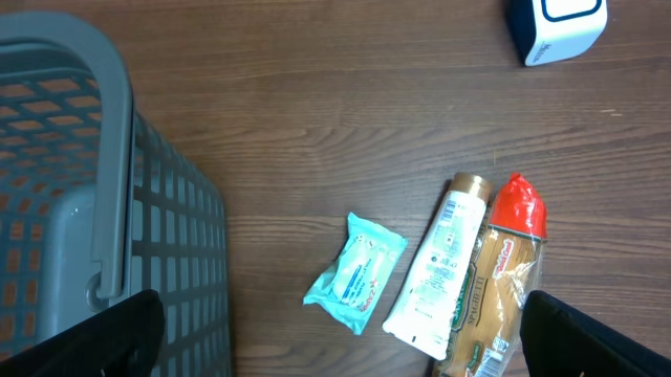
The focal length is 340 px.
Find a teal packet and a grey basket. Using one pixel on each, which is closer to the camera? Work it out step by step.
Teal packet: pixel (346, 289), depth ≈ 39.9 cm
Grey basket: pixel (112, 230), depth ≈ 16.9 cm
Compare the depths: 16.9 < 39.9
Closer to the camera: grey basket
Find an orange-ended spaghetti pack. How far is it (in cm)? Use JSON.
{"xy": [504, 267], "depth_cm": 37.6}
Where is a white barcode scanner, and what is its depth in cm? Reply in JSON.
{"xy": [558, 26], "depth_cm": 41.5}
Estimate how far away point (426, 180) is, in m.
0.450
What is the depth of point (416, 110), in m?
0.471
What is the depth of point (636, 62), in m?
0.464
